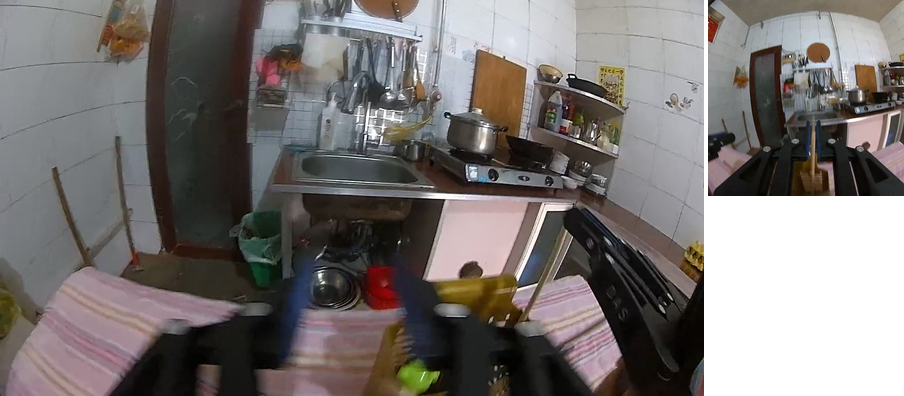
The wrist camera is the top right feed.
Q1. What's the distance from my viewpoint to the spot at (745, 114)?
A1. 5.0 ft, roughly.

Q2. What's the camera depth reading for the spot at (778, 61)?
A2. Approximately 4.7 ft.

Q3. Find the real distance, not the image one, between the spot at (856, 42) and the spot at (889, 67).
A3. Just about 2.5 ft.

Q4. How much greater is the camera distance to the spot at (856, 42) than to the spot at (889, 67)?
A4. Estimated 0.8 ft.

